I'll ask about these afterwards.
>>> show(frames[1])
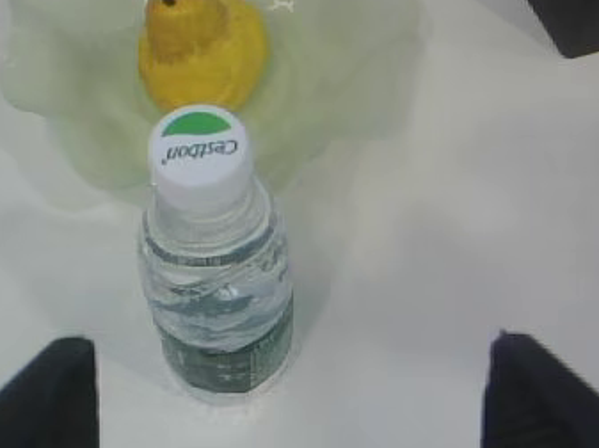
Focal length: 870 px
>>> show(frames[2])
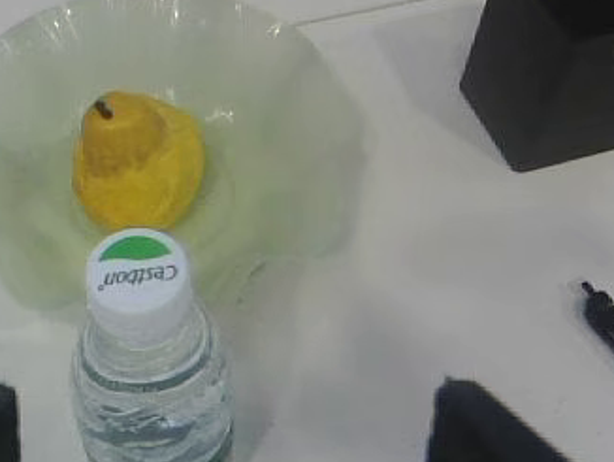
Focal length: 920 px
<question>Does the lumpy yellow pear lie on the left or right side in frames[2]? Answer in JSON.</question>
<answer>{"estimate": "left"}</answer>
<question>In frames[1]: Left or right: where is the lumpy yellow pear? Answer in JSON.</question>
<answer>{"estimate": "left"}</answer>
